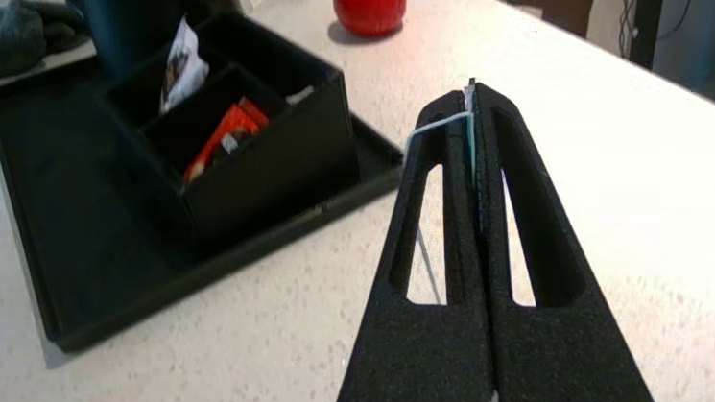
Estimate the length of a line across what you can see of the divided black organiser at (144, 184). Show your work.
Real span ≈ 25.2 cm
Edges: (17, 224), (355, 119)
Span in the image = √((355 - 17)² + (224 - 119)²) = 354 px
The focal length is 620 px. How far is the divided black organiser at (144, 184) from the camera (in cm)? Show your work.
Depth = focal length · real span / span in the image = 620 · 25.2 / 354 = 44.1 cm
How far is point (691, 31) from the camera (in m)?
1.75
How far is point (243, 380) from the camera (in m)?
0.33
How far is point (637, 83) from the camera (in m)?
0.53
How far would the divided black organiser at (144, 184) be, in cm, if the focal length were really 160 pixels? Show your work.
Depth = focal length · real span / span in the image = 160 · 25.2 / 354 = 11.4 cm
